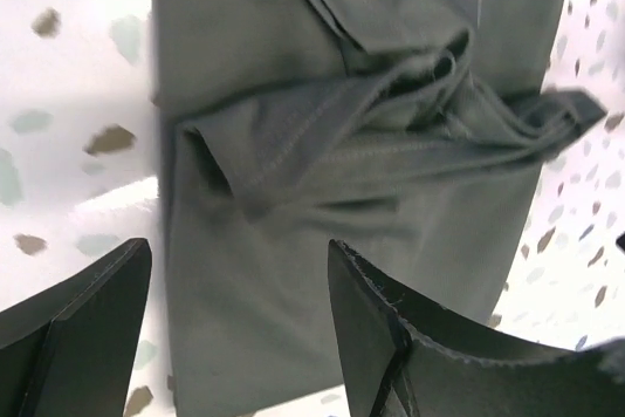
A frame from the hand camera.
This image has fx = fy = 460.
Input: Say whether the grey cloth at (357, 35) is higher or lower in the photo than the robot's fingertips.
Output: higher
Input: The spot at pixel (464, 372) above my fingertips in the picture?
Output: no
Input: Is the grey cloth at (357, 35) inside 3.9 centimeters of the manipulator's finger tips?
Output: no
